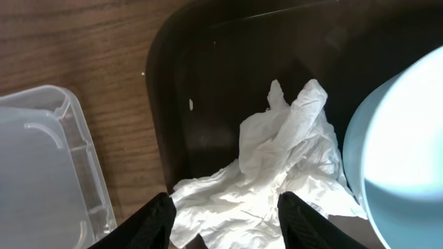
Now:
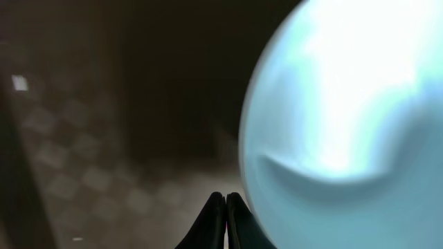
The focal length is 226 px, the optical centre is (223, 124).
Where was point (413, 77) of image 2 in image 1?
out of view
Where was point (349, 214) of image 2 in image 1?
out of view
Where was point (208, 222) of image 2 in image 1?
on the gripper
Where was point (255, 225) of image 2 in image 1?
on the gripper
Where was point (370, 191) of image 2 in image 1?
out of view
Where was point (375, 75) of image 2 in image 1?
out of view
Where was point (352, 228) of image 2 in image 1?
out of view
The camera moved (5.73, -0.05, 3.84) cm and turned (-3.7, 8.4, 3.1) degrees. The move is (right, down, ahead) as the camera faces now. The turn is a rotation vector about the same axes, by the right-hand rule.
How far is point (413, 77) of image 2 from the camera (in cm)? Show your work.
In image 1: out of view, so can't triangulate
Depth by eye ≈ 12.9 cm
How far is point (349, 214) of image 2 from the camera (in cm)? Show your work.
In image 1: out of view, so can't triangulate
Depth by eye ≈ 13.5 cm
